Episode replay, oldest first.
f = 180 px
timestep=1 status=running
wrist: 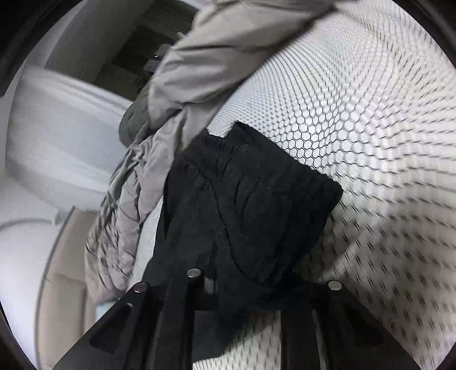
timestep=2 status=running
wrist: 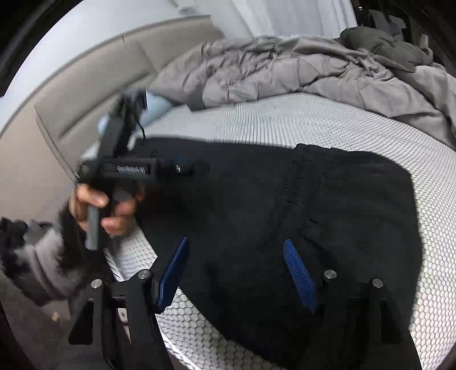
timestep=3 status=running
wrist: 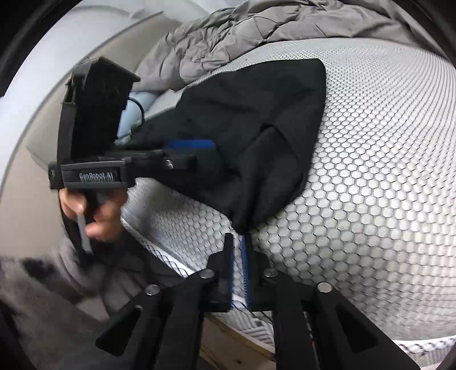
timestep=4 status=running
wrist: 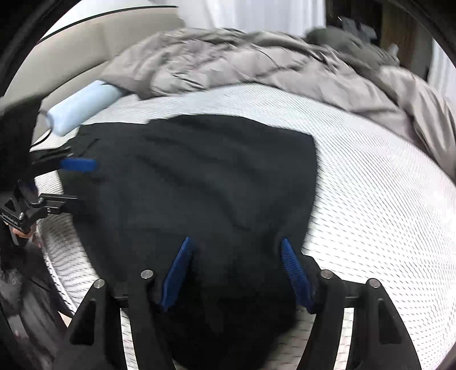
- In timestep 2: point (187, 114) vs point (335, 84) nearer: Point (335, 84)
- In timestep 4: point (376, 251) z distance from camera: 141 mm
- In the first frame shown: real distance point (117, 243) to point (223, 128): 776 mm
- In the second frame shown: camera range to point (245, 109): 555 mm
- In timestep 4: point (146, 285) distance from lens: 62 mm
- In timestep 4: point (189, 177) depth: 184 mm
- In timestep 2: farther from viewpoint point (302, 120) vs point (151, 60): Point (151, 60)
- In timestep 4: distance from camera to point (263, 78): 488 mm
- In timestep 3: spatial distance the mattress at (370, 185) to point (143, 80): 1101 mm
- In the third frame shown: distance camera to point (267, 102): 178 mm
